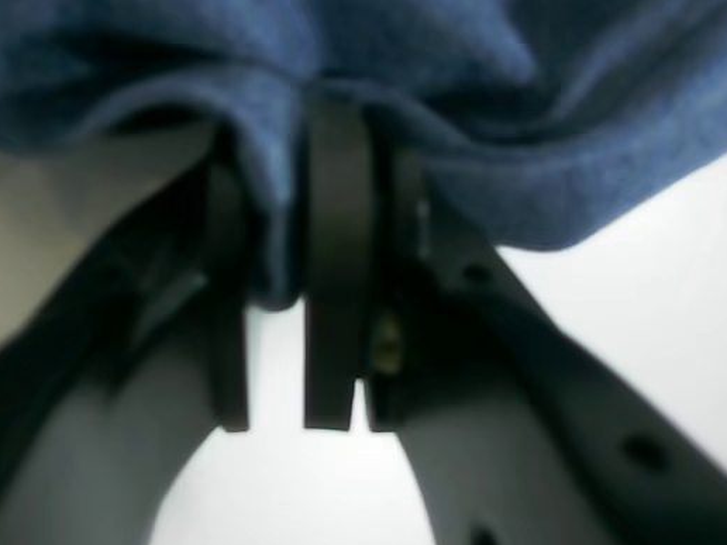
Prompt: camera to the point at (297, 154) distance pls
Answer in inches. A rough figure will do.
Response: 4 in

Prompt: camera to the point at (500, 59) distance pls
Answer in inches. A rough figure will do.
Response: 5 in

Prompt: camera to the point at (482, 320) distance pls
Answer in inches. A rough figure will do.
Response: 3 in

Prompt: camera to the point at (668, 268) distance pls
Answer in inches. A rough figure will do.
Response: 7 in

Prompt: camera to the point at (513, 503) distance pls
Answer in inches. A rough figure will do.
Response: 3 in

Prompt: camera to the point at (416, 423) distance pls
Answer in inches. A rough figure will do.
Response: 4 in

